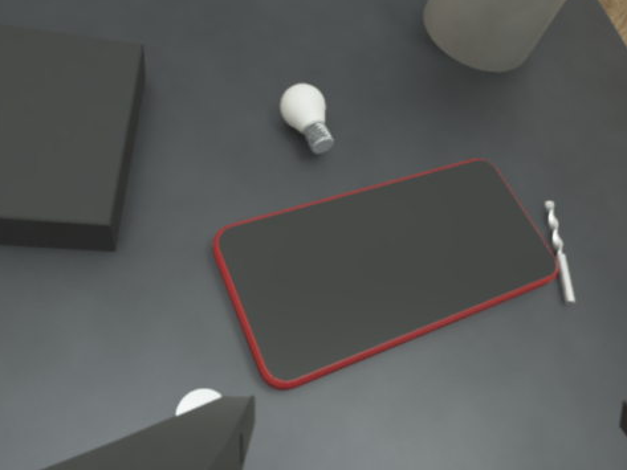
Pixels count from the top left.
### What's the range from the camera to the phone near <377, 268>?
25.7 cm.

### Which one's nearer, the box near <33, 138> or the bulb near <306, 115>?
The box.

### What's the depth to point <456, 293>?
25.9 cm.

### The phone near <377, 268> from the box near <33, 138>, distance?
15.2 cm.

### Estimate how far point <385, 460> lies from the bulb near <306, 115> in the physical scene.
15.9 cm.

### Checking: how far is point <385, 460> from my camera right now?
22.6 cm.

